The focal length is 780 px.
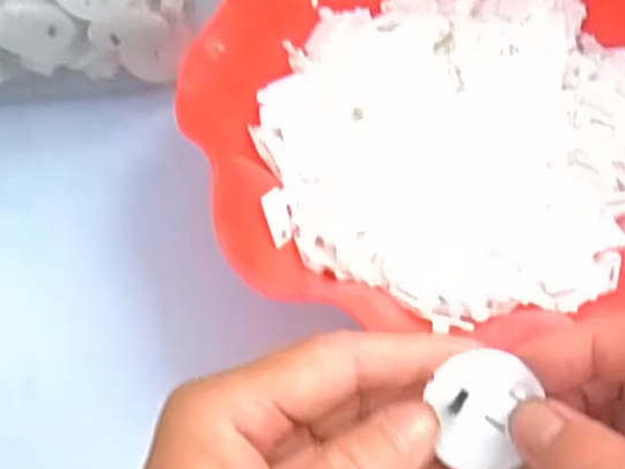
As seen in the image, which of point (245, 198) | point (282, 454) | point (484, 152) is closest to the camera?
point (282, 454)

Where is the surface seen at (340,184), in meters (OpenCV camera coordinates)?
(0.012, -0.021, 0.332)

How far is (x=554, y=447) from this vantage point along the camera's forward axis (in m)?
0.186

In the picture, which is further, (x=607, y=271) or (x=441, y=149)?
(x=441, y=149)

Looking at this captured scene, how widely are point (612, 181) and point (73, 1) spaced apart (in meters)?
0.236

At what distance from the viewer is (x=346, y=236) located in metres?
0.318

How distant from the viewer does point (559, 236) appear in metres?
0.327

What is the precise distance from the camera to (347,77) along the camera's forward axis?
1.157ft

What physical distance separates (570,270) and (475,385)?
13.1cm

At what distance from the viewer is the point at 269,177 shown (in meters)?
0.322

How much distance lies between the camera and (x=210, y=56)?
32.9 cm

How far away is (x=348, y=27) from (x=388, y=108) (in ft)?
0.136

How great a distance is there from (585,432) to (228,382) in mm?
89

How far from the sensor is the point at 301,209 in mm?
320

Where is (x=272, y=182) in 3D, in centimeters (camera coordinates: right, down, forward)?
(-1.6, -2.1, 32.2)

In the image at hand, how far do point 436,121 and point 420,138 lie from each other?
0.012 m

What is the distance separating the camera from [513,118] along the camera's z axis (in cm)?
35.1

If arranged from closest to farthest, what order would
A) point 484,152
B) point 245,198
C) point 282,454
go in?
1. point 282,454
2. point 245,198
3. point 484,152

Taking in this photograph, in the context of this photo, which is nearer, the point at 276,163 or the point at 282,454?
the point at 282,454

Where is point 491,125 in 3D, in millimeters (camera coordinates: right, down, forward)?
(80, -49, 351)

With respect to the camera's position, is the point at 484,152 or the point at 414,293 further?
the point at 484,152

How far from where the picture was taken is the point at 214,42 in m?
0.330

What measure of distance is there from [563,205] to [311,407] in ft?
0.596
